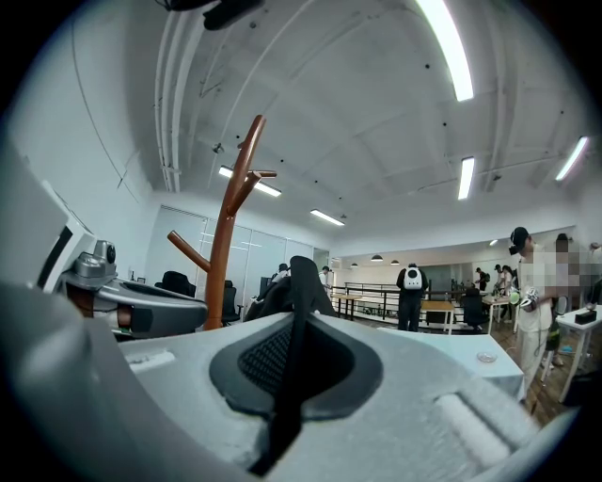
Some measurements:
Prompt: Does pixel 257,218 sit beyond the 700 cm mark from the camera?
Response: no

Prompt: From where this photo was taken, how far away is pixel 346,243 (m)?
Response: 4.957 m.

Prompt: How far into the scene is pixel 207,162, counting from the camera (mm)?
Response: Depth: 2571 mm.

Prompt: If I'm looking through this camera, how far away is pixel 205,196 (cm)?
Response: Depth: 274.6 cm.

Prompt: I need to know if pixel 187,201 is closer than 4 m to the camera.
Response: yes

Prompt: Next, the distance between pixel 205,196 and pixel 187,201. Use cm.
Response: That's roughly 41.2 cm.

